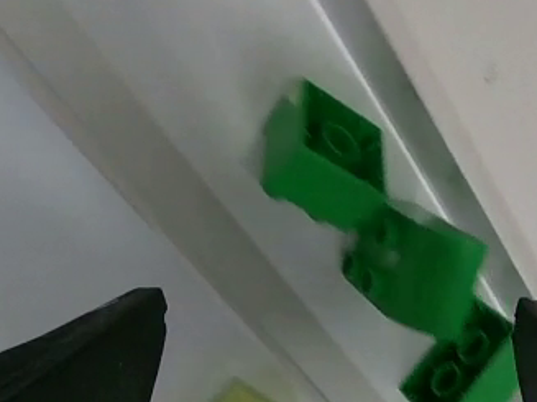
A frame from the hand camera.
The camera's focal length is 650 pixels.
1. Now find how far the teal plastic brick seen at (322, 164) is from the dark green lego seen at (414, 264). Report lengths in cm. Roughly is fine. Number only.
5
2. Edge to edge, how wide is the teal plastic brick seen at (322, 164)? Report lengths in cm. Roughly is fine. Number only.
4
3. How far back from the lens is the dark green lego seen at (414, 264)? Report lengths in cm. Roughly is fine. Number only.
20
